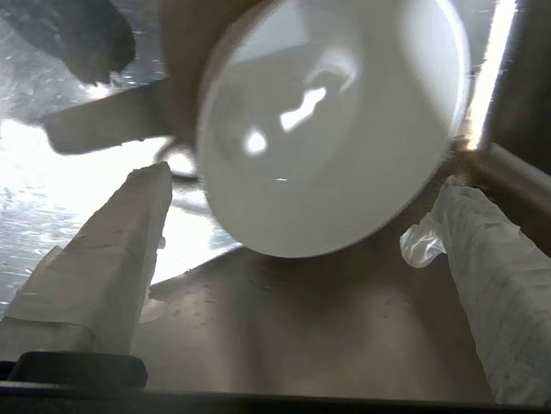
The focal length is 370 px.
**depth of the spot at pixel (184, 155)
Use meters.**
0.182 metres

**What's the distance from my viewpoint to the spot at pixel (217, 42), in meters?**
0.159 metres

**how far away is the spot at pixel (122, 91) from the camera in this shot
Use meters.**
0.156 metres

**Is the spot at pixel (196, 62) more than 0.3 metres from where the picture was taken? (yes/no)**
No

